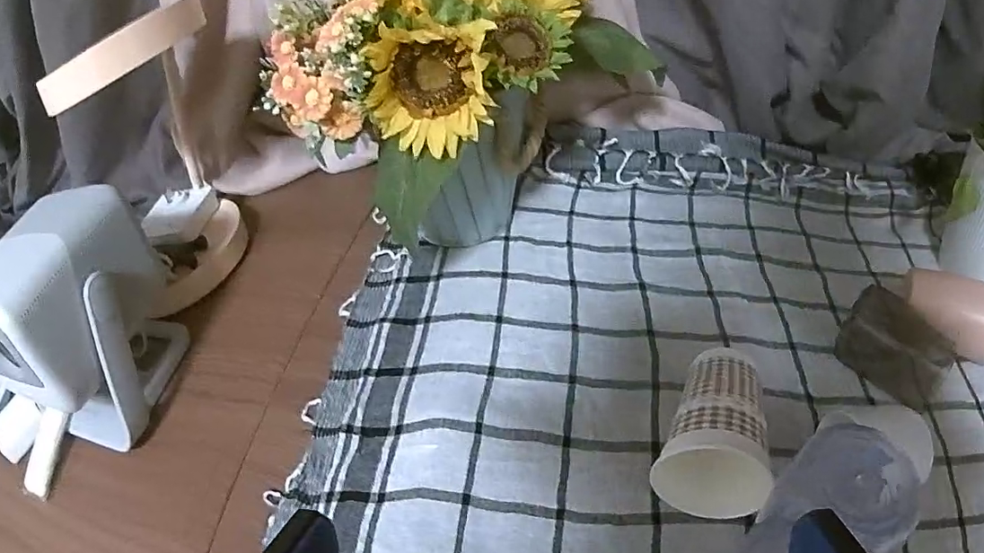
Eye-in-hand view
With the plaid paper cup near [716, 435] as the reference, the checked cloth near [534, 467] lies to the left in the picture.
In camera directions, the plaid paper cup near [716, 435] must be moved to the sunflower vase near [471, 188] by 16.3 centimeters to the left, 18.8 centimeters up and 16.2 centimeters forward.
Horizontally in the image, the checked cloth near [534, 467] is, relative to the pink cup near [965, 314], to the left.
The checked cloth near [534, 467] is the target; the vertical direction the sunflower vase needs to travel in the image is down.
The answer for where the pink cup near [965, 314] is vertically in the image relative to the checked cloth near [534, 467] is up.
